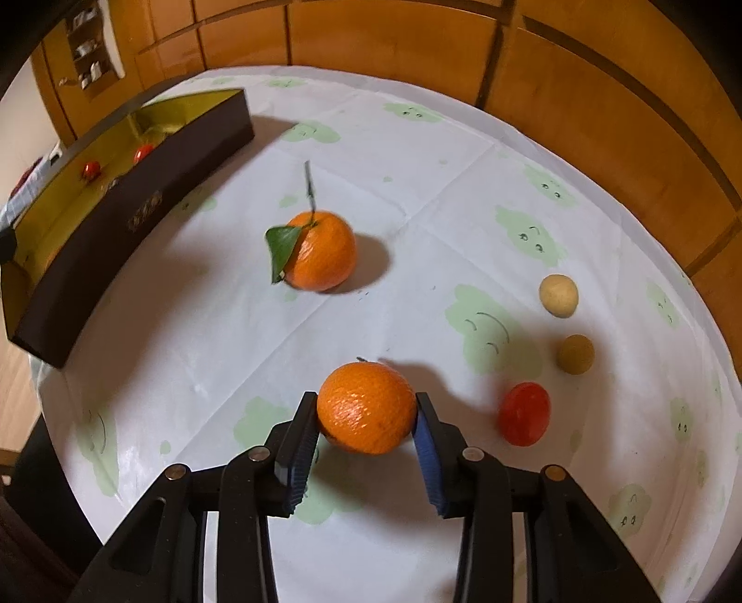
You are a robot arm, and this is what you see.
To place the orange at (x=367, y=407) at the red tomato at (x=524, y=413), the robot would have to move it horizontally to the right in the image.
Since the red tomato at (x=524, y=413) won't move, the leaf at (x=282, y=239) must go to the right in the image to meet it.
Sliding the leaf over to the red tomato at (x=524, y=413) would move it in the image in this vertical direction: down.
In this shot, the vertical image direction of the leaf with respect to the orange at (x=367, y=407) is up.
